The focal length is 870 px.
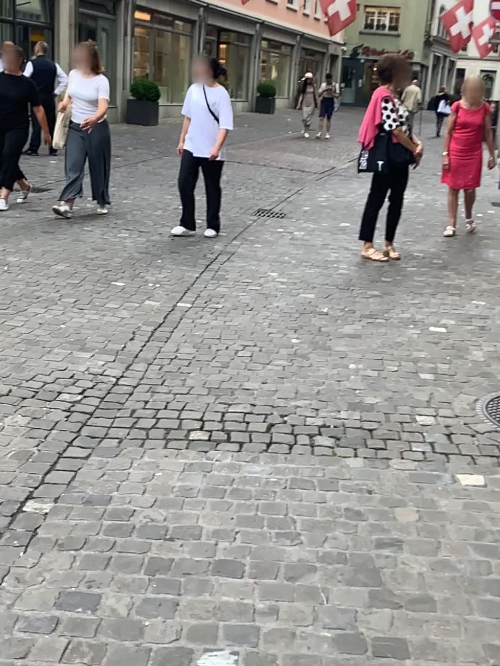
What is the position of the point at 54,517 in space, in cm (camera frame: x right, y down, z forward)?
(-62, 59, 285)

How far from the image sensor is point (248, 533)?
2783 millimetres

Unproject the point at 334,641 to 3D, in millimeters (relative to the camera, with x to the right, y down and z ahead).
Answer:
(220, 799, 2263)

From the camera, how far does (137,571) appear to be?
2.55 m

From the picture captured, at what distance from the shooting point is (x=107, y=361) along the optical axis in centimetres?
438

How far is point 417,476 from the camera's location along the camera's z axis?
3255 millimetres

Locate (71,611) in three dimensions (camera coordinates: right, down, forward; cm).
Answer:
(-47, 74, 235)

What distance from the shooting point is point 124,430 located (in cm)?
356

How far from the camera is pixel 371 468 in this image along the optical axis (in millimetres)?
3311

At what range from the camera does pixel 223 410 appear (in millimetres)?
3810

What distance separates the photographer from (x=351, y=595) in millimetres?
2464

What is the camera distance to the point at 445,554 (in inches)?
106
